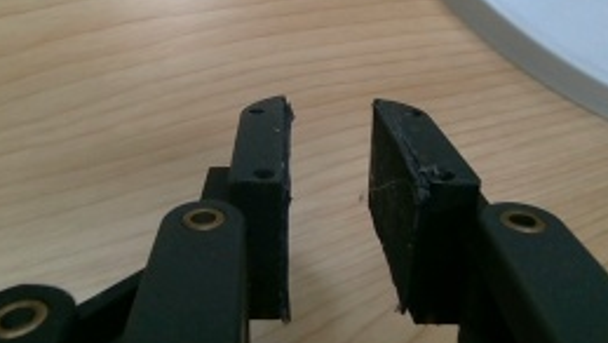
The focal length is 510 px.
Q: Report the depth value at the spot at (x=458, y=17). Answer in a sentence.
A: Relative to the camera, the spot at (x=458, y=17) sits at a depth of 199mm.
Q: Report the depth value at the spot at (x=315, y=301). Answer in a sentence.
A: Relative to the camera, the spot at (x=315, y=301) sits at a depth of 123mm.
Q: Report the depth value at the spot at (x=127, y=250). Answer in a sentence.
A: Relative to the camera, the spot at (x=127, y=250) sits at a depth of 117mm.
